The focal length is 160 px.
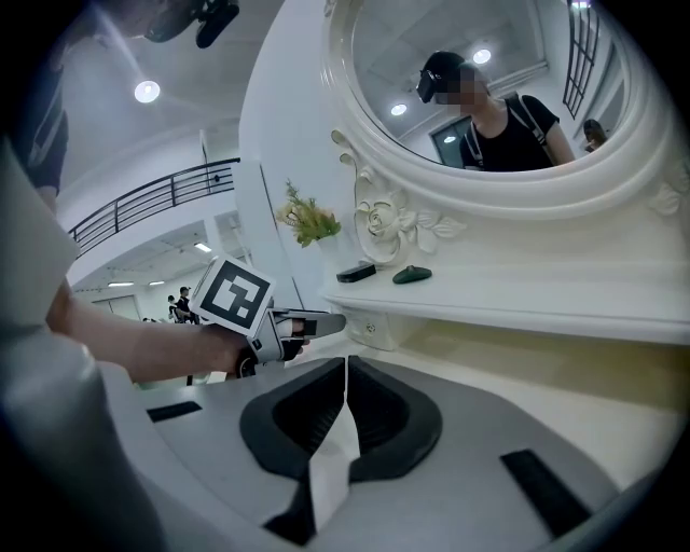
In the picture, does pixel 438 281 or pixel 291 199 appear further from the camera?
pixel 291 199

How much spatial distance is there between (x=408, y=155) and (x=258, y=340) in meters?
0.296

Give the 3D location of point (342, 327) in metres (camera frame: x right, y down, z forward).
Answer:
(-0.005, 0.074, 0.235)

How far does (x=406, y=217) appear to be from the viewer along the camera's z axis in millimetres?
244

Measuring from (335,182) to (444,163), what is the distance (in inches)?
11.57

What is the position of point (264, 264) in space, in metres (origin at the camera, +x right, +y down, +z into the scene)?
(-0.639, -0.099, 1.203)

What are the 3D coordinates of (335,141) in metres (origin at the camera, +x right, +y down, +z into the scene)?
(-0.022, -0.294, 0.294)

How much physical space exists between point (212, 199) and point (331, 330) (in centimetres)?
375.9

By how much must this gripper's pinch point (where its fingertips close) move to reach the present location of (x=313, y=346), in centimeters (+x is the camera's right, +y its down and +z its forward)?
(-5.6, 7.9, 18.8)

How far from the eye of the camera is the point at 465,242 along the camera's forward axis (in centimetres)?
18.3

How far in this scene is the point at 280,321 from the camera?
0.182 m

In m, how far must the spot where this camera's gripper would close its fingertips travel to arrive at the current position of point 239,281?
0.113

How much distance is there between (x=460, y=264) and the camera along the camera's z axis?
194 millimetres

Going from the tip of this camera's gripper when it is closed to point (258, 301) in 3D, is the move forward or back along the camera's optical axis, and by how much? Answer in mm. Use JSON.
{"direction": "forward", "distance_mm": 43}

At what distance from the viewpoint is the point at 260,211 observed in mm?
1168

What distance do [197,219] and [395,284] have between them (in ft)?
12.269

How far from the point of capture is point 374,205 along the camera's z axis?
0.912ft

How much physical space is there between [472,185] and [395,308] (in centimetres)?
16.3

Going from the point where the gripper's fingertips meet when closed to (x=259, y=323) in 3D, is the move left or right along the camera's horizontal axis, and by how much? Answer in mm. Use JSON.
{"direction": "left", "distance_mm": 78}

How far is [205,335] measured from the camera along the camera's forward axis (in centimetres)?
14.1

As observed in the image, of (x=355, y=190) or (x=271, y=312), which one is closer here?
(x=271, y=312)

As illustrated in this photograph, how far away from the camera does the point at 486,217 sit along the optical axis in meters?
0.146

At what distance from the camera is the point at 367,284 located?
10.82 inches

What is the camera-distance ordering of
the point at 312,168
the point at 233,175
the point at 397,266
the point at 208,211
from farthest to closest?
the point at 208,211
the point at 233,175
the point at 312,168
the point at 397,266

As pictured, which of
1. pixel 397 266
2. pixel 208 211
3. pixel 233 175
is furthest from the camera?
pixel 208 211

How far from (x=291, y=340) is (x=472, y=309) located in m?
0.199
